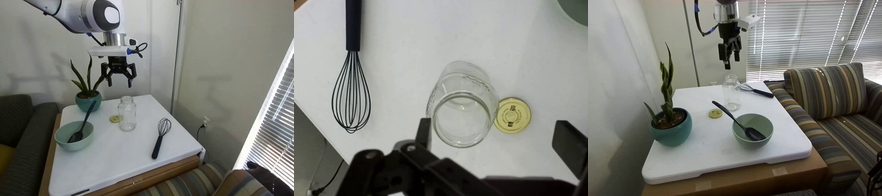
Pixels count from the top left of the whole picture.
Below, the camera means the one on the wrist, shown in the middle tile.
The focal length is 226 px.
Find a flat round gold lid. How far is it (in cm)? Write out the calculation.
Position in the image: (513, 115)
Edge pixels: (509, 133), (518, 98)
Apparent size = √((518 - 509)² + (133 - 98)²) = 36 px
True size ≈ 6.6 cm
Distance from the camera = focal length · true size / apparent size = 226 · 6.6 / 36 = 41.4 cm
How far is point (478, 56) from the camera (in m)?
0.376
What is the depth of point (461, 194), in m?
0.078
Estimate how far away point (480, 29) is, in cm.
36.4
